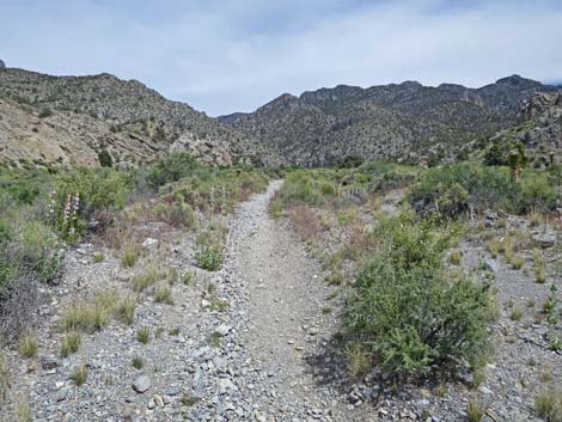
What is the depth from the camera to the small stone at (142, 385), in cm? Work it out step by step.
Opposite edges: (132, 384), (151, 384)
Physical size across the view ≈ 23.2 cm
Apparent size = 151 − 132 = 19 px
Focal length ≈ 370 px
Depth = focal length × physical size ÷ apparent size = 370 × 23.2 ÷ 19 = 451.8 cm
